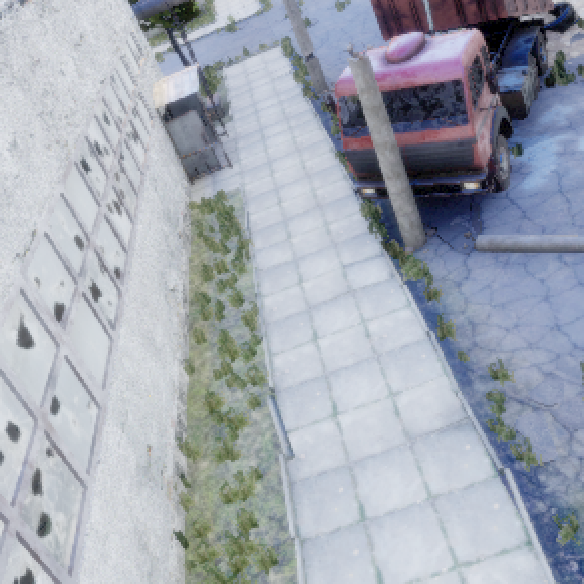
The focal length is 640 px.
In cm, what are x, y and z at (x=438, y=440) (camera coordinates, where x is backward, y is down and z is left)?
(-1065, 213, -219)

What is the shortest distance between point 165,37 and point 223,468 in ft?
121

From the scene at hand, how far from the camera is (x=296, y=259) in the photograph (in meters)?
15.7

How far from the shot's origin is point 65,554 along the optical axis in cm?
797

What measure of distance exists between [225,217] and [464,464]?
10342 millimetres

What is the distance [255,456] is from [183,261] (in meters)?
6.58

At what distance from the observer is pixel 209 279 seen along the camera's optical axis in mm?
16176

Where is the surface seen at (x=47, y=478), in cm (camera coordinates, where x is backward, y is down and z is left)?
(-1279, 341, 471)

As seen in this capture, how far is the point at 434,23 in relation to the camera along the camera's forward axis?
15148 mm

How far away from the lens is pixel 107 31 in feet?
55.6

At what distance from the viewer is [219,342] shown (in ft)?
46.2

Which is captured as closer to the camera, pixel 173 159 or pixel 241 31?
pixel 173 159

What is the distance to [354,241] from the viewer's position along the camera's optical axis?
15433mm

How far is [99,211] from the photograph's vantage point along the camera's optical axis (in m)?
11.8

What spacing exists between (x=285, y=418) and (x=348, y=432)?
4.08 feet

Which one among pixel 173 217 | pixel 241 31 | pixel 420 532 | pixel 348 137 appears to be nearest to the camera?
pixel 420 532

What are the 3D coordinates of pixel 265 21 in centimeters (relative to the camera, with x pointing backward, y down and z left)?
(-3597, -1622, 157)

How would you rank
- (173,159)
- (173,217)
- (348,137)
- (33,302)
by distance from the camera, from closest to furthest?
(33,302) → (348,137) → (173,217) → (173,159)

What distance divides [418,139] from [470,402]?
209 inches

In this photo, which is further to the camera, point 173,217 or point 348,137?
point 173,217

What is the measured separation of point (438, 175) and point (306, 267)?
3.74m

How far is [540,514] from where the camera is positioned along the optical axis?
932 cm

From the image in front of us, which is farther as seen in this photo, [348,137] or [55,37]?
[348,137]
